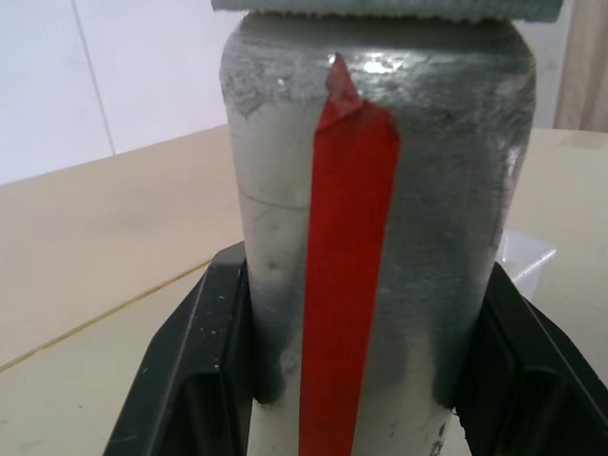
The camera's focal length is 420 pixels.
**Could you work out the distance between the spot at x=286, y=390 and the spot at x=251, y=347 in inches?**
0.4 inches

**What's the camera depth reading for the spot at x=346, y=358?
1: 1.3 inches
2: 2.5 inches**
2

**What is the true 3D distance from the spot at x=324, y=433 to the spot at x=249, y=125?
1: 1.4 inches
2: 2.0 inches**
2

